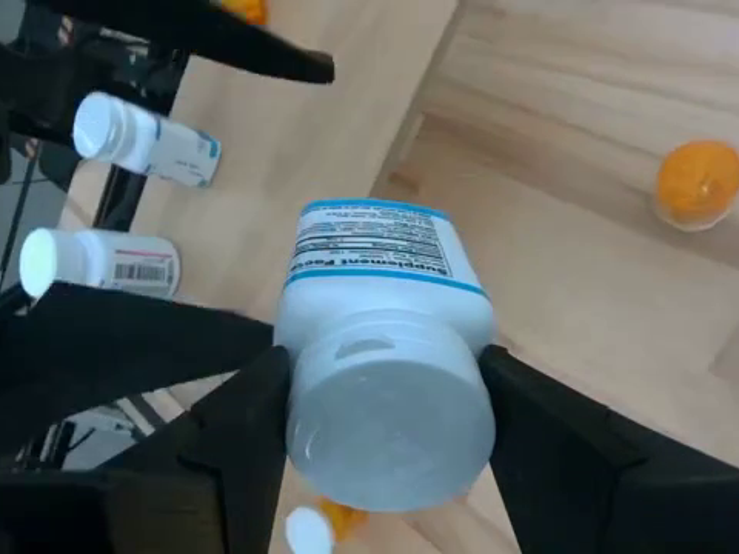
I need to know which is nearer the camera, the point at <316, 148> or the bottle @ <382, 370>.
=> bottle @ <382, 370>
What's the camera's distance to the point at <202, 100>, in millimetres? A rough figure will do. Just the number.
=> 368
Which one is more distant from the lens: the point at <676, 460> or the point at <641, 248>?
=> point at <641, 248>
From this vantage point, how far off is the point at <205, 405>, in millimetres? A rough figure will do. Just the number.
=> 74
